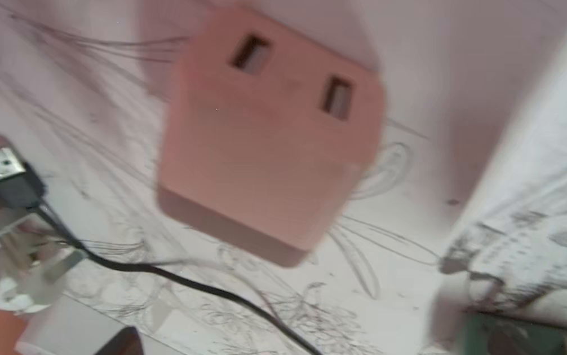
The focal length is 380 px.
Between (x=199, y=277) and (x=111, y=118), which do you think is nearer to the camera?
(x=111, y=118)

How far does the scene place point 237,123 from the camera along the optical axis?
0.232 feet

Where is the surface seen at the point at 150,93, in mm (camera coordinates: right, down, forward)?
(-37, -23, 109)

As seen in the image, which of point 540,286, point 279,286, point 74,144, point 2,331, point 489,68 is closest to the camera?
point 489,68

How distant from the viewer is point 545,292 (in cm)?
12.0

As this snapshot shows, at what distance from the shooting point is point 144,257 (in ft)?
0.636

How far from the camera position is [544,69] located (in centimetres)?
6.9

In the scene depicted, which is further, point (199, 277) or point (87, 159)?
point (199, 277)

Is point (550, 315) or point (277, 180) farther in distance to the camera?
point (550, 315)

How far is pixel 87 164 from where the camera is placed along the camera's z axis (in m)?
0.147

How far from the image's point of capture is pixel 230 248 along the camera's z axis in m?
0.163

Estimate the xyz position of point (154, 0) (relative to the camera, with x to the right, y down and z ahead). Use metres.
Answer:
(-0.029, -0.038, 0.086)

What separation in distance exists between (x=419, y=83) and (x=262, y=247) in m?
0.052

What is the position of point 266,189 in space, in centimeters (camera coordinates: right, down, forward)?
(-0.3, 0.2, 8.1)

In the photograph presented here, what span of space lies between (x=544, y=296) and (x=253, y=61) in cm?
11.8

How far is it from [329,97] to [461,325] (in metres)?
0.115

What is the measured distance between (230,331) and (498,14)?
0.700 feet

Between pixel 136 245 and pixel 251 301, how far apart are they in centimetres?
6.0

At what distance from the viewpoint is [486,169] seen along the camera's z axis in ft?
0.300

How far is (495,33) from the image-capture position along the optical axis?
0.067 m

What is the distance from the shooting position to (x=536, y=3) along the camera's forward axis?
0.061 meters

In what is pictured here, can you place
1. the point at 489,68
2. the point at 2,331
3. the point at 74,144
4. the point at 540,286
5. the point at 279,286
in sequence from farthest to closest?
the point at 2,331 → the point at 279,286 → the point at 74,144 → the point at 540,286 → the point at 489,68
